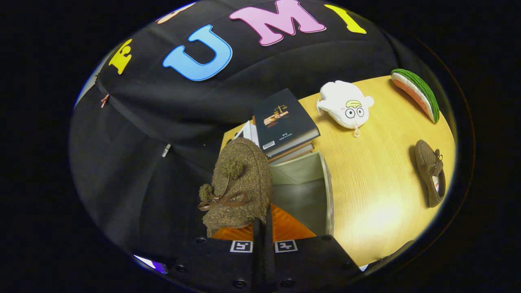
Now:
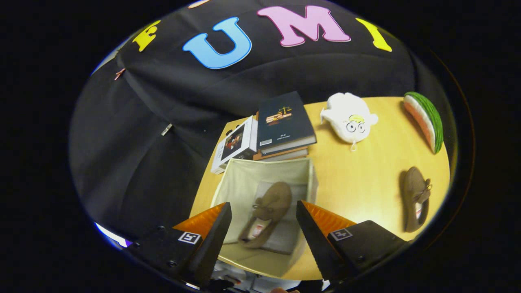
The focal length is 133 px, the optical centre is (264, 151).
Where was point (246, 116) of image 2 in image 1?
[243, 123]
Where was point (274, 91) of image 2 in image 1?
[264, 93]
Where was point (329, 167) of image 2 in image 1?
[338, 157]
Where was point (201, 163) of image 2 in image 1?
[208, 177]
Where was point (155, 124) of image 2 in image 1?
[153, 147]
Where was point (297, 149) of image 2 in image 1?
[302, 145]
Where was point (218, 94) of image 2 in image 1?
[209, 105]
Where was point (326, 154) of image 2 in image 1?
[332, 145]
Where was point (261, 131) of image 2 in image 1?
[262, 134]
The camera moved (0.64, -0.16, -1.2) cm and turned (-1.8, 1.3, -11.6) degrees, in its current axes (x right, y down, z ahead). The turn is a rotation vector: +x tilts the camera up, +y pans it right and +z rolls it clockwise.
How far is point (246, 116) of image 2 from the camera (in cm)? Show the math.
Match in image 1: (243, 123)
Lens distortion: too large to triangulate
Depth by eye ≈ 81.3 cm
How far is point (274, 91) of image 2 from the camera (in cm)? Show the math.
Match in image 1: (264, 93)
Lens distortion: too large to triangulate
Depth by eye ≈ 65.4 cm
